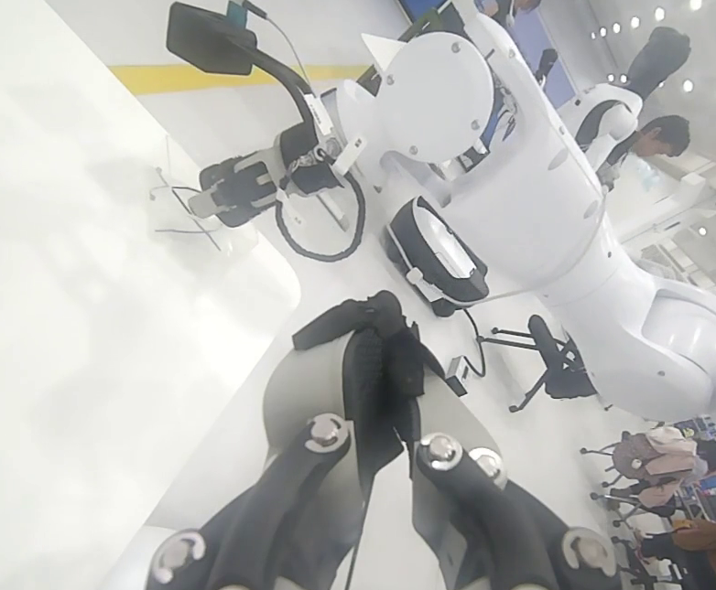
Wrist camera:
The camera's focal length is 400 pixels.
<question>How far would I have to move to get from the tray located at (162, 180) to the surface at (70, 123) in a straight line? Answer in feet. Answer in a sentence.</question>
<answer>The surface at (70, 123) lies at a distance from the tray located at (162, 180) of about 0.3 feet.</answer>
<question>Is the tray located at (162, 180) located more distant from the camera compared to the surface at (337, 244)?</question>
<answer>no</answer>
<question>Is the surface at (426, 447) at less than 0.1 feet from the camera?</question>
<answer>no</answer>
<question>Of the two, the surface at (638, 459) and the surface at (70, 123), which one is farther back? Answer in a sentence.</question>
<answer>Out of the surface at (638, 459) and the surface at (70, 123), the one further from the camera is the surface at (638, 459).</answer>
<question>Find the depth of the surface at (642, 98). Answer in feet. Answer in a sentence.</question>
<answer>The surface at (642, 98) has a depth from the camera of 6.1 feet.</answer>
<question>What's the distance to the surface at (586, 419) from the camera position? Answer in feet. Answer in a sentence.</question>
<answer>From where the picture was taken, the surface at (586, 419) is about 12.3 feet away.</answer>
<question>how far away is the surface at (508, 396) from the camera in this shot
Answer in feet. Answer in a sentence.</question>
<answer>The surface at (508, 396) appears at a camera distance of 8.7 feet.</answer>
